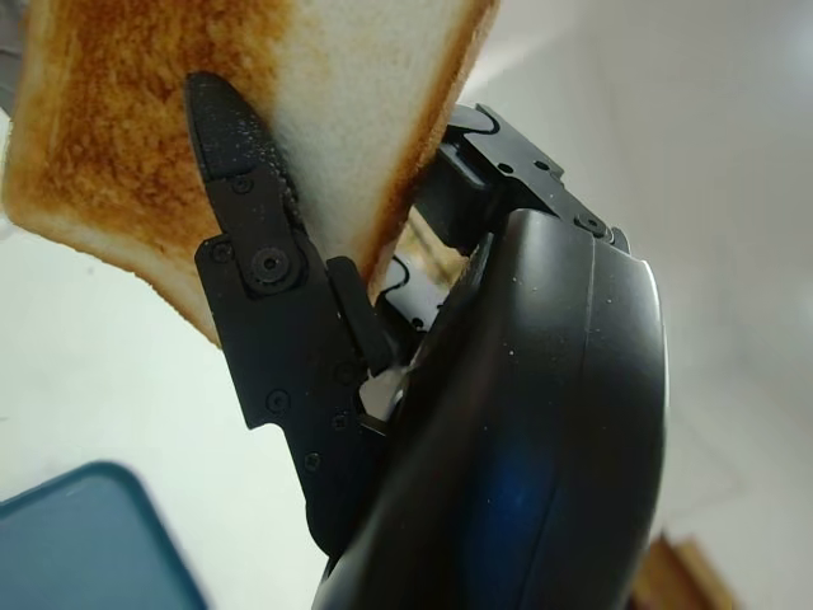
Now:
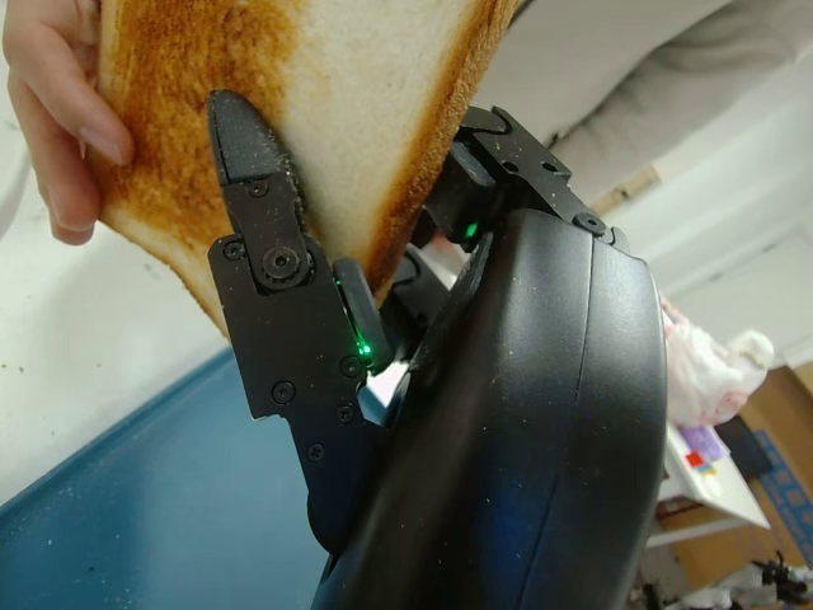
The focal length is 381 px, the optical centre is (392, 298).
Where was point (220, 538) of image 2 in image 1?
out of view
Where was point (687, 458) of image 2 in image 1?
out of view
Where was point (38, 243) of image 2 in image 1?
out of view
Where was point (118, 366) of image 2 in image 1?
out of view
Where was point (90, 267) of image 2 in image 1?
out of view
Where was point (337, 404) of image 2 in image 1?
on the gripper
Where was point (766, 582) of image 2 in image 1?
out of view
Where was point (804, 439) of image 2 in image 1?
out of view
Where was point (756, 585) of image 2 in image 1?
out of view
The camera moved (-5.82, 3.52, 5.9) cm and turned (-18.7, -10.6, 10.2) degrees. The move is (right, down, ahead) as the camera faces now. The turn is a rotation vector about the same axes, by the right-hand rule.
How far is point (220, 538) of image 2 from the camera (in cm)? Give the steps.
Match in image 1: out of view, so can't triangulate
Depth ≈ 19.9 cm
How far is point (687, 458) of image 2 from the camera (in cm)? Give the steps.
Match in image 1: out of view, so can't triangulate
Depth ≈ 119.0 cm
